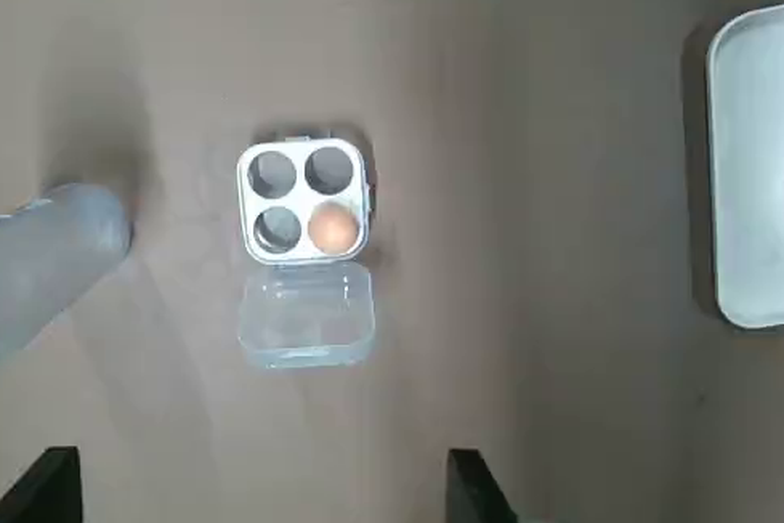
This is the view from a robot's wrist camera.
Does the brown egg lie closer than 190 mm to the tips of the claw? no
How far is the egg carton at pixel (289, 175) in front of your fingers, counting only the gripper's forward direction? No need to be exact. Still 381 mm.
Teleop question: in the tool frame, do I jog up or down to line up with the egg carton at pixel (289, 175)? Go up.
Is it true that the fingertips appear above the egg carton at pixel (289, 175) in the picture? No.
